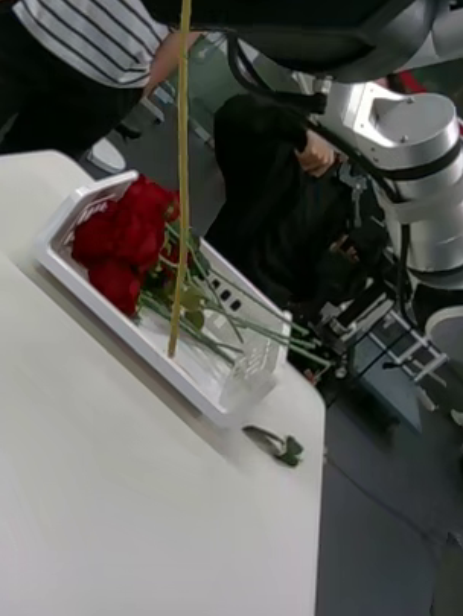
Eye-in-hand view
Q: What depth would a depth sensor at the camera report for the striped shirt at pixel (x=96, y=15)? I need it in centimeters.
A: The depth is 120.7 centimetres.
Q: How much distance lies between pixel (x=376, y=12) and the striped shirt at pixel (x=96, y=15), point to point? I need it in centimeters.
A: They're about 117.3 centimetres apart.
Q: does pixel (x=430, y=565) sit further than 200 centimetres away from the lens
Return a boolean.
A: true
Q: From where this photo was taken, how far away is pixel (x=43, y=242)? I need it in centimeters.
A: The camera is 75.5 centimetres from pixel (x=43, y=242).
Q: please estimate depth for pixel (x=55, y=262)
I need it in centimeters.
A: 75.7 centimetres from the camera.
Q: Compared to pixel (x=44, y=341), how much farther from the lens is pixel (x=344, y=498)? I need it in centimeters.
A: That's about 207.1 centimetres.
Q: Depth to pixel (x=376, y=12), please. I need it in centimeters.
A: Pixel (x=376, y=12) sits about 21.3 centimetres away.
